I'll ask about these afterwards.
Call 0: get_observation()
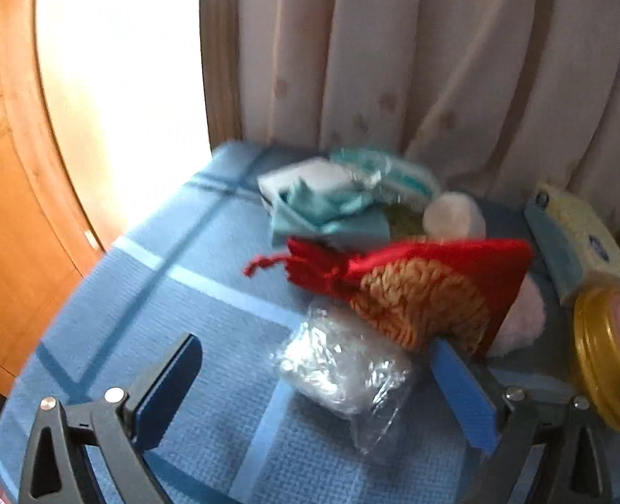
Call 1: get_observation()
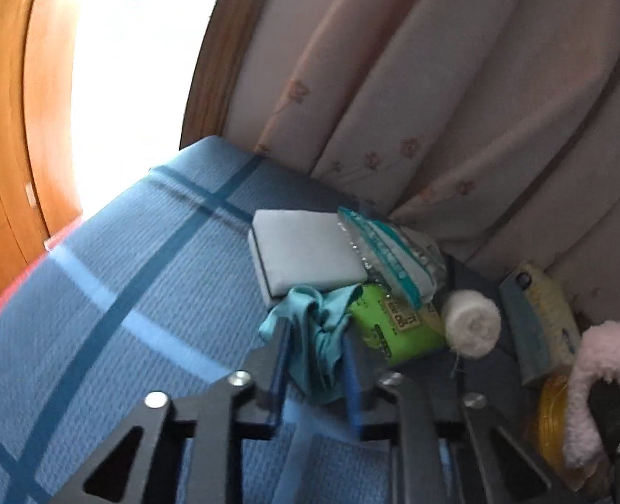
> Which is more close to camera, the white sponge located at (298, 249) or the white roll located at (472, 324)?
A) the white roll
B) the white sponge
A
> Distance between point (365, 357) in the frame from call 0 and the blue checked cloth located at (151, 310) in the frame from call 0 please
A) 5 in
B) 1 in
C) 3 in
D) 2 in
A
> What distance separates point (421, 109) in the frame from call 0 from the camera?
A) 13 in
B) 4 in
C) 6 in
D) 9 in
D
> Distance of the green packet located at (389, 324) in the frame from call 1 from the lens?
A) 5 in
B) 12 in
A
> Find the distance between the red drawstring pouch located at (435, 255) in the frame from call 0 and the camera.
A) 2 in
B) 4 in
B
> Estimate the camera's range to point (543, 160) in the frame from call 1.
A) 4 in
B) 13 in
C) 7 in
C
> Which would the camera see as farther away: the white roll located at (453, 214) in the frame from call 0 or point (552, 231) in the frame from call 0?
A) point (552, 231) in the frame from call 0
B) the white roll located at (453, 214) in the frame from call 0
A
